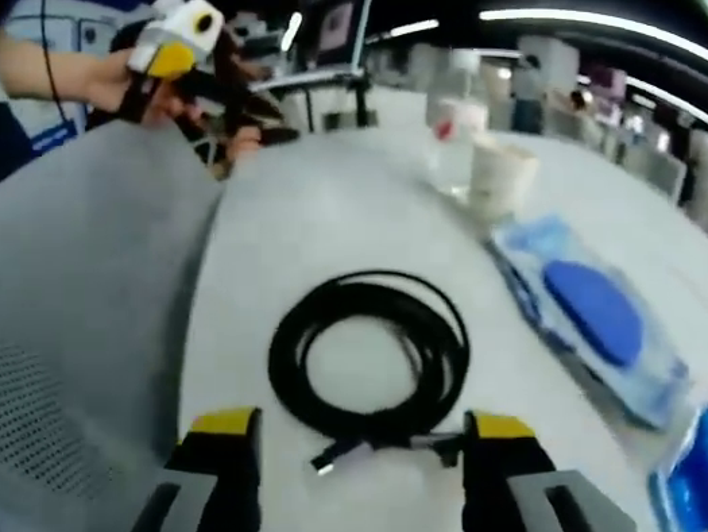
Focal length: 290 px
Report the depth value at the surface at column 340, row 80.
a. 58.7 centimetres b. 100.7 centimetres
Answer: a. 58.7 centimetres
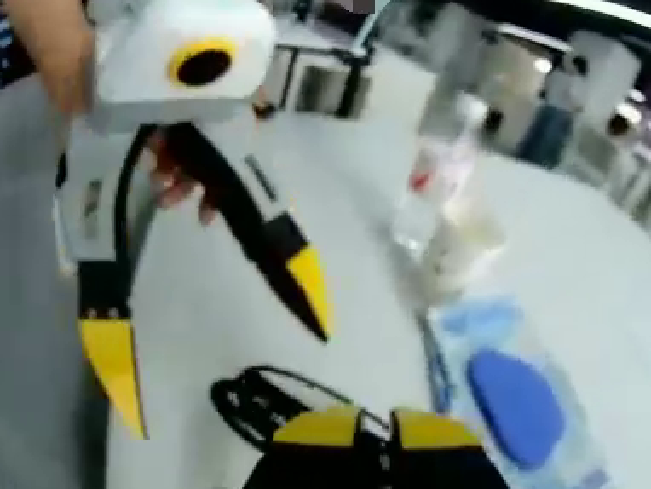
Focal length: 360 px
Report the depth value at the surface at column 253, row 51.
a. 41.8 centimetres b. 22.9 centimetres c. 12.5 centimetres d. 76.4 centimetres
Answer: c. 12.5 centimetres
